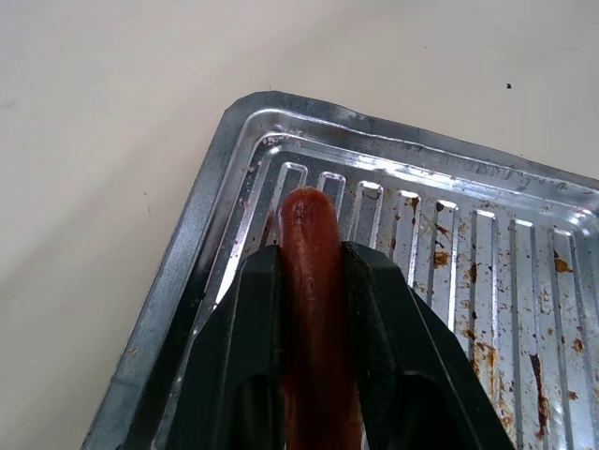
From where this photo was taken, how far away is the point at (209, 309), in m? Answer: 0.108 metres
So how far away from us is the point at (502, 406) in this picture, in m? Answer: 0.110 metres
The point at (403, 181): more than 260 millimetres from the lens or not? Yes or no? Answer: no
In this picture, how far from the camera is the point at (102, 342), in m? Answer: 0.102 metres
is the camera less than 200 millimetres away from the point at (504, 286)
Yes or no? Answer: yes
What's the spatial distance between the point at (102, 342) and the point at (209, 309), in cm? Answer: 3.0 centimetres
